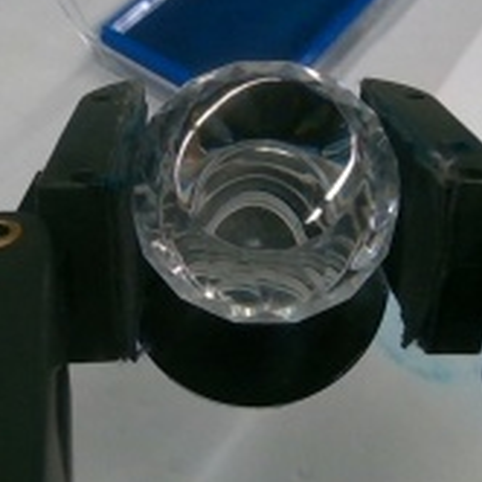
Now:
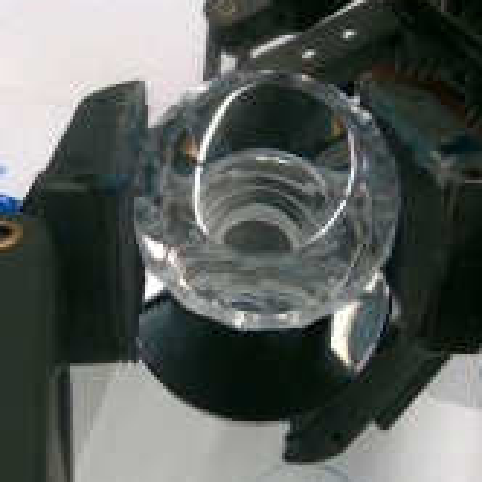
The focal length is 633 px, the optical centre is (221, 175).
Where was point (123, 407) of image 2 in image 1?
[467, 79]
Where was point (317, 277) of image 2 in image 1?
moved
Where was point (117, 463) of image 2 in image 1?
[460, 110]
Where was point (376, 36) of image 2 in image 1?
out of view
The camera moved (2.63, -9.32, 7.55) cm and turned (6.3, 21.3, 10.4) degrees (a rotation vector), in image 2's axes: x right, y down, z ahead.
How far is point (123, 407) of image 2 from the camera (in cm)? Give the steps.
In image 1: (467, 79)
Lens distortion: small
Corrected for the turn = (467, 79) rotated by (-6.3, -21.3, -10.4) degrees = (207, 135)
Shift in y = 135 - 407 = -272 px
Pixels from centre = 135 - 175 = -40 px
Depth = (focal length * move down - pixels from centre * move ahead) / shift = (633 * (-9.32) - (-40) * 7.55) / (-272) = (-5899.56 - (-302)) / (-272) = -5597.56 / (-272) = 20.6 cm
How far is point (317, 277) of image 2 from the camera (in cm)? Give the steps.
In image 1: it moved, so can't triangulate
Depth by eye: about 8.5 cm
